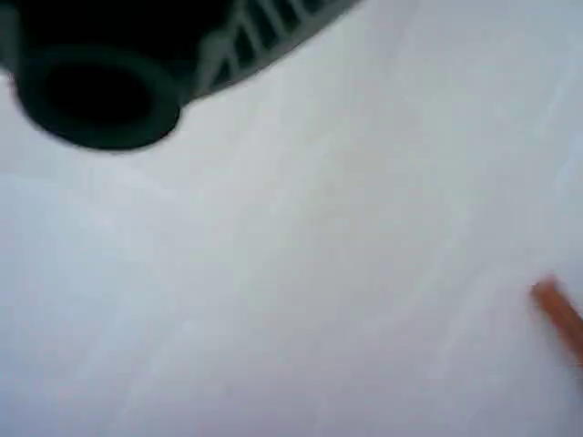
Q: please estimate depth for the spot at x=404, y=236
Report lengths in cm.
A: 27.8 centimeters
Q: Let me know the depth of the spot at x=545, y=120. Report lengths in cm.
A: 27.8 centimeters
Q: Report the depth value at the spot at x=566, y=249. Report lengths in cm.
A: 28.4 centimeters
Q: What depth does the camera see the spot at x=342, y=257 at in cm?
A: 27.8 centimeters
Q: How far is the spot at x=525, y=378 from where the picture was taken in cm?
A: 28.6 centimeters
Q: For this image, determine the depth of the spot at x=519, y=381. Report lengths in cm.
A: 28.6 centimeters
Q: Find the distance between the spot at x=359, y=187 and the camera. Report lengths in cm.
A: 27.6 centimeters
